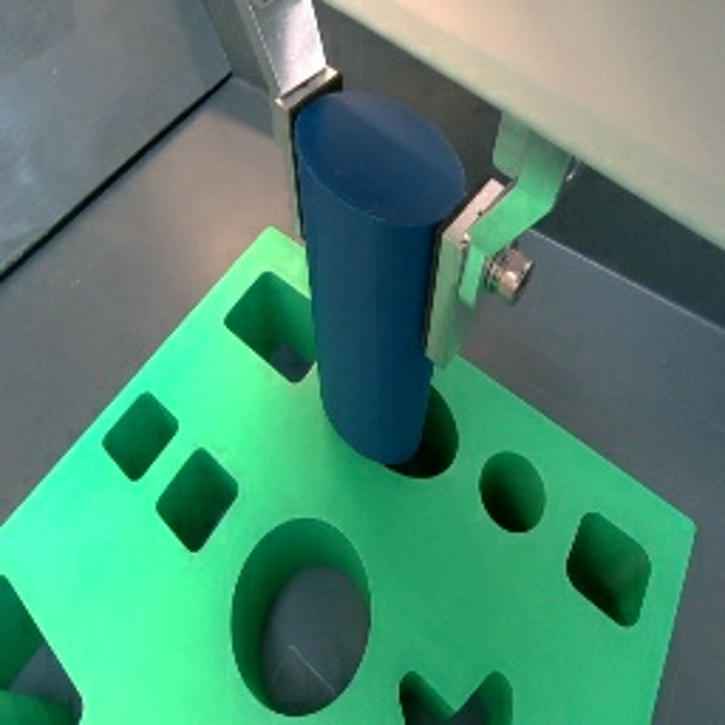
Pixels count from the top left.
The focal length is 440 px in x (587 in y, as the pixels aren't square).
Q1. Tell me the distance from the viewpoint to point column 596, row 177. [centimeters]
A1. 27.1 cm

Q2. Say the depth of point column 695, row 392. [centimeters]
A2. 25.4 cm

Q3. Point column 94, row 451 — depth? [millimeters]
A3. 198 mm

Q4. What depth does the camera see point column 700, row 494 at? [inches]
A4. 9.0 in

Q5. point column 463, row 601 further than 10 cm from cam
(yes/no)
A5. yes

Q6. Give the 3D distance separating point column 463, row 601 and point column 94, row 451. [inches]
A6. 6.5 in

